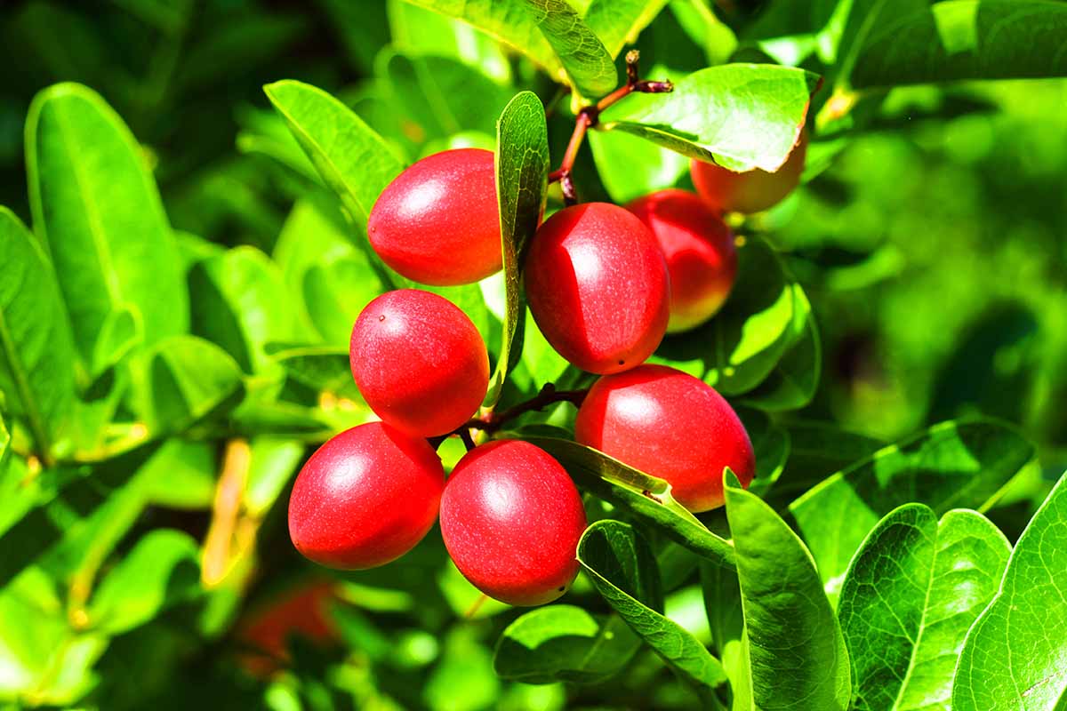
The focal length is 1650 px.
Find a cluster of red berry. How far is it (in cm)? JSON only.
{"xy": [583, 322], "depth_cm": 19.9}
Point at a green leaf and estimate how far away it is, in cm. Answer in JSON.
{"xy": [518, 215], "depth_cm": 19.8}
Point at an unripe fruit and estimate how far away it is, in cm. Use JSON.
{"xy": [668, 431], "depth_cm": 19.7}
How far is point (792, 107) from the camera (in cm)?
20.6
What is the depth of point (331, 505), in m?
0.20
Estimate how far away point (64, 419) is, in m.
0.26
